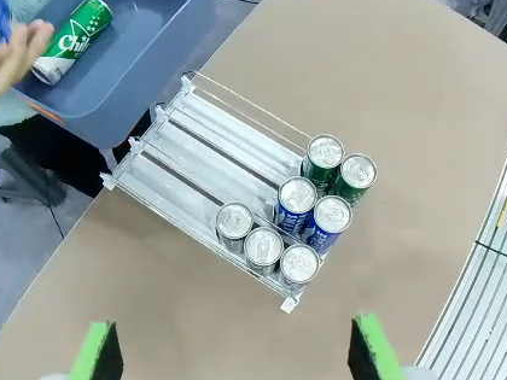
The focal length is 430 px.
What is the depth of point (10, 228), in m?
1.632
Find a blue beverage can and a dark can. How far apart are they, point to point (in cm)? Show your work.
Blue beverage can: at (328, 221), depth: about 55.5 cm
Dark can: at (297, 194), depth: about 57.0 cm
Difference across the image: about 5.2 cm
Depth difference = 57.0 - 55.5 = 1.5 cm
Straight-line distance = sqrt(difference across the image^2 + depth difference^2) = sqrt(5.2^2 + 1.5^2) = 5.4 cm
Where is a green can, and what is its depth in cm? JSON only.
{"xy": [91, 18], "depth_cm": 54.0}
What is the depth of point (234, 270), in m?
0.680
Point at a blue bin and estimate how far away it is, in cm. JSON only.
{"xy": [141, 6], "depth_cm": 60.3}
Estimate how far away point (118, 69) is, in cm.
56.6
